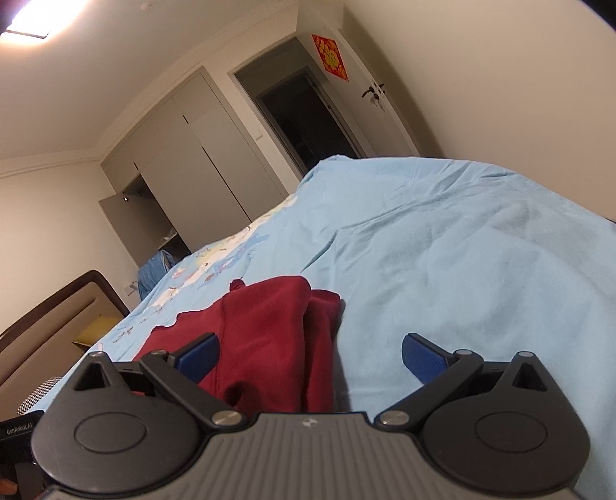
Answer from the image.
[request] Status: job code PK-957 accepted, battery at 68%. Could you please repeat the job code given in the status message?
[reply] The job code is PK-957.
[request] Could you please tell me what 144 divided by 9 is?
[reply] 144 divided by 9 is 16.
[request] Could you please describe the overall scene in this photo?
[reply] The photo shows a tilted view of a bedroom, with a bed covered in light blue bedding and a dark red piece of cloth lying on it. Behind the bed are pale walls, a tall grey cupboard and a door with a red decoration on it. Parts of a black and grey gripper are visible along the bottom edge.
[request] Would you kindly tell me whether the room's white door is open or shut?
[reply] It is open.
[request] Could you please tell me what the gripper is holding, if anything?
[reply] The gripper doesn't appear to be holding anything, as its jaws are apart with the dark red cloth lying beyond them.
[request] Camera distance of the wardrobe located at (192, 173)? Answer in a sentence.
[reply] It's roughly 9.0 feet from the lens.
